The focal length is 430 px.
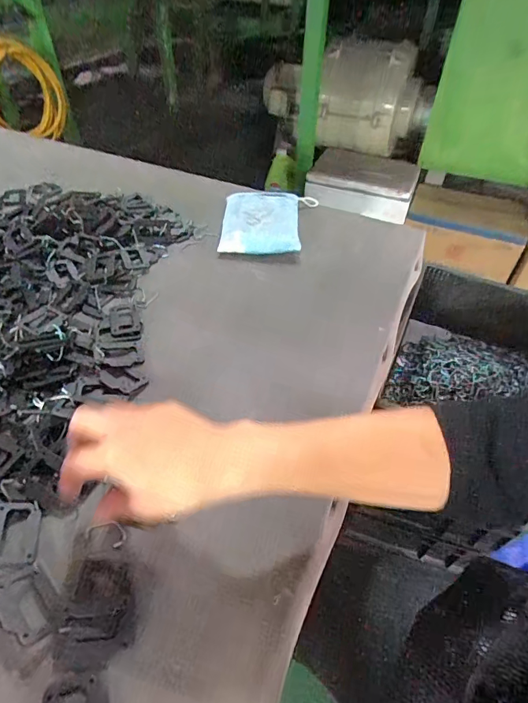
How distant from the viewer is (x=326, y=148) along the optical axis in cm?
187.1

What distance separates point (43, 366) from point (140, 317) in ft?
0.400

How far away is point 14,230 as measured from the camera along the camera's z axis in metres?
0.608

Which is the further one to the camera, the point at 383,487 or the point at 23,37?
the point at 23,37

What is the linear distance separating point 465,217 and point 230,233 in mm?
1471

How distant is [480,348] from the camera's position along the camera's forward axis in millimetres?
757

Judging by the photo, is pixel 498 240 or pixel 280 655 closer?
pixel 280 655

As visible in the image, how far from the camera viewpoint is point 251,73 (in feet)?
5.649

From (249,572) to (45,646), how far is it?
0.143 metres

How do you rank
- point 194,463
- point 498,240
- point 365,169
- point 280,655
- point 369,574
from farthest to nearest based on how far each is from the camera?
point 365,169 > point 498,240 > point 369,574 > point 280,655 > point 194,463

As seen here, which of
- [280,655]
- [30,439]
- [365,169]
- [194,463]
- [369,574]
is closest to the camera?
[194,463]

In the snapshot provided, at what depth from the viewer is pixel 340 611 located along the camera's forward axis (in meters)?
0.445

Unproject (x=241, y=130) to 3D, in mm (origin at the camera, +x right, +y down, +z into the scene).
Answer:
(-106, -1060, 2055)

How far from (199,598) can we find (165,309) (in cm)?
33.0

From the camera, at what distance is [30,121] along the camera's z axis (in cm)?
176.9

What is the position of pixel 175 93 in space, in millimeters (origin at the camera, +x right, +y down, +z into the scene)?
(-442, -1290, 2143)

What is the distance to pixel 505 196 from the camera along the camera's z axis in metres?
1.878

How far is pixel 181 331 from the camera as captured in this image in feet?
1.664

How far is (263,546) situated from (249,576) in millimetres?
24

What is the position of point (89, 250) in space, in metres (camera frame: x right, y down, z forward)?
(-0.246, -0.142, 0.604)

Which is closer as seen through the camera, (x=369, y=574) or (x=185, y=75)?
(x=369, y=574)

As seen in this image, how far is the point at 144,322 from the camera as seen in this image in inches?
20.32

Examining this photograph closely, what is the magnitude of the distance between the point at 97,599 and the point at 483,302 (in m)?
0.714
